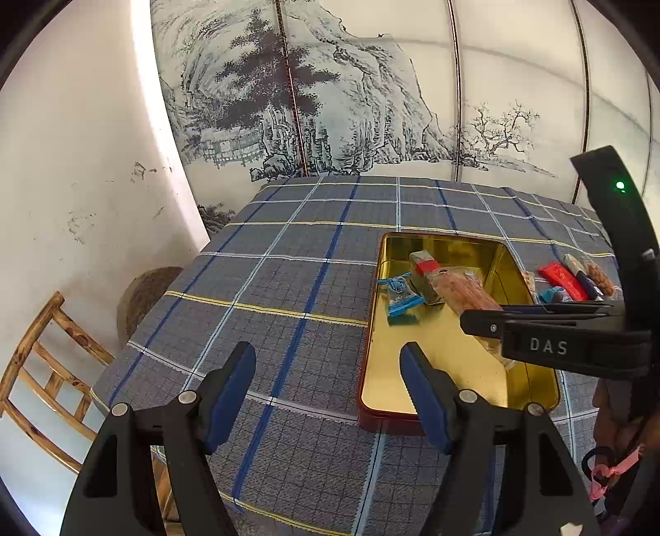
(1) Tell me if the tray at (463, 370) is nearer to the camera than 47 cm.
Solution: yes
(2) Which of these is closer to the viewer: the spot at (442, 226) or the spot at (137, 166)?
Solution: spot at (442, 226)
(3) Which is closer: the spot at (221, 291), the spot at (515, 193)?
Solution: spot at (221, 291)
